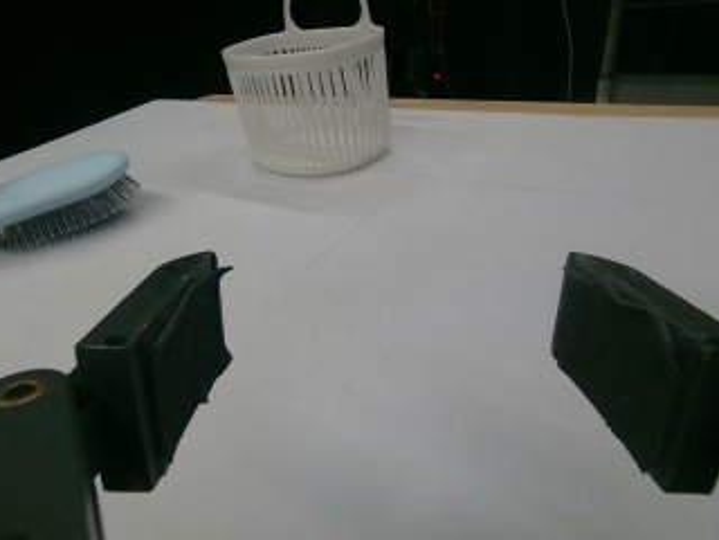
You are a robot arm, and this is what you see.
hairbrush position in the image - 55,185
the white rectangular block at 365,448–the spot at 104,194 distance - No white rectangular block in this image.
